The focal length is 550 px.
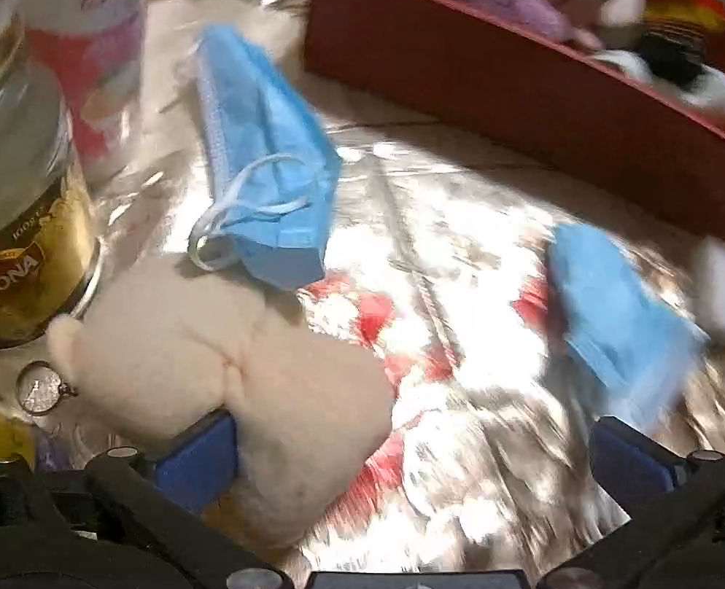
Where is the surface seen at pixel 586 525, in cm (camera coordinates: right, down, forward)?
(8.6, 9.2, 18.9)

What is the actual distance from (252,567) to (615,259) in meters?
0.22

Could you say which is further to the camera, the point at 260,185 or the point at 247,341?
the point at 260,185

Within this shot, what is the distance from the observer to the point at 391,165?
0.842ft

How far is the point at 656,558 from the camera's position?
6.0 cm

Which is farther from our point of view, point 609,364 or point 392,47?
point 392,47

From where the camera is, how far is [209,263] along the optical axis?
0.16 m

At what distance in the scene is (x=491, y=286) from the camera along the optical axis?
0.767 ft

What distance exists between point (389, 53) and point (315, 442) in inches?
7.86

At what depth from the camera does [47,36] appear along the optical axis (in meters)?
0.14

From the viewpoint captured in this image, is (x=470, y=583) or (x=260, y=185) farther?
(x=260, y=185)

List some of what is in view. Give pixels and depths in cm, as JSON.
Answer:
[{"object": "cream plush toy", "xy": [230, 366], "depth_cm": 14.0}]

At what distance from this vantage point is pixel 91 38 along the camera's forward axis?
0.15m

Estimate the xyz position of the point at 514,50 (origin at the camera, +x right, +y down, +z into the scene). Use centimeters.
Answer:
(6.9, -11.4, 22.9)

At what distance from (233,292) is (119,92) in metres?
0.10

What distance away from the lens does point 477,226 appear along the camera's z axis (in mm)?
248

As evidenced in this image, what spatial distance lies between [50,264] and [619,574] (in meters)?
0.17

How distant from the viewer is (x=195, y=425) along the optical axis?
0.405 ft
